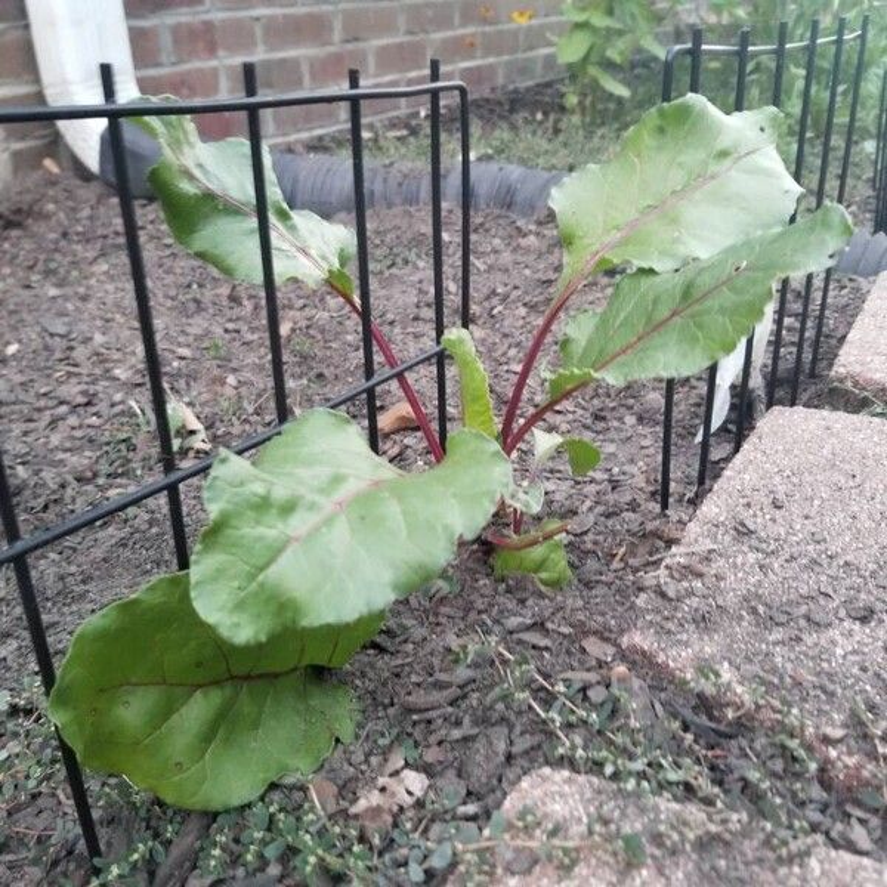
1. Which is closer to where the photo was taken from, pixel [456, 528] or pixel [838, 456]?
Pixel [456, 528]
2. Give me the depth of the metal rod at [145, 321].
88.4 centimeters
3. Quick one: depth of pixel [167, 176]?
101.7 centimeters
